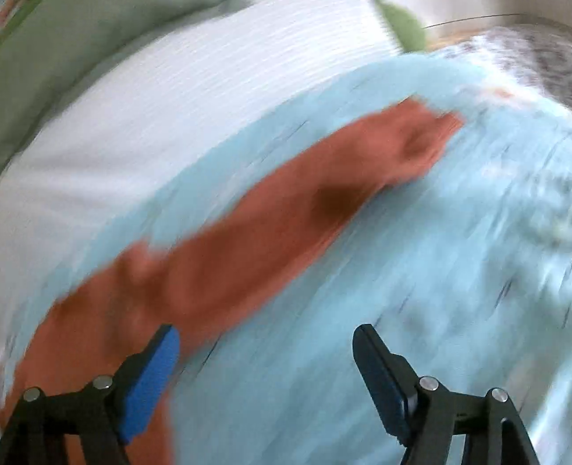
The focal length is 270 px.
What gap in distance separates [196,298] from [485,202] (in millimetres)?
267

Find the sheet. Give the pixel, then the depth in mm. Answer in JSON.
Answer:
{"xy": [446, 318], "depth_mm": 141}

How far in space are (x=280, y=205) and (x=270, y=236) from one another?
28 mm

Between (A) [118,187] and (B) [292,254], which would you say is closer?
(B) [292,254]

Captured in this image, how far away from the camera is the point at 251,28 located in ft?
1.326

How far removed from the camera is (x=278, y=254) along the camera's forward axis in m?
0.227

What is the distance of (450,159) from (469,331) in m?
0.155

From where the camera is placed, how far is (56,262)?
0.471 metres

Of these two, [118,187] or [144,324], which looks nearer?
[144,324]

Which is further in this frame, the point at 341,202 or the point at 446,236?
the point at 341,202

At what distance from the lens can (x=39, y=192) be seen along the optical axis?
38.5cm

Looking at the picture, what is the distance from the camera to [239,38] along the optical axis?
41.1 cm

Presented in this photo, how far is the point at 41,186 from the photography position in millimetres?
382

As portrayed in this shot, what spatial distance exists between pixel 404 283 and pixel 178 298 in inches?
7.91

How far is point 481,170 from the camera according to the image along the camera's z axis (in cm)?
19.0

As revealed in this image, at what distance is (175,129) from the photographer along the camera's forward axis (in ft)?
1.514

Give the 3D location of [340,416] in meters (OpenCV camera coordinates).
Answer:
(0.034, 0.106, 0.131)

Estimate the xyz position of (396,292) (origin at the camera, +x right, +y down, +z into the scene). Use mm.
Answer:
(74, 39, 168)

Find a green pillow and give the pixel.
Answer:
(60, 52)
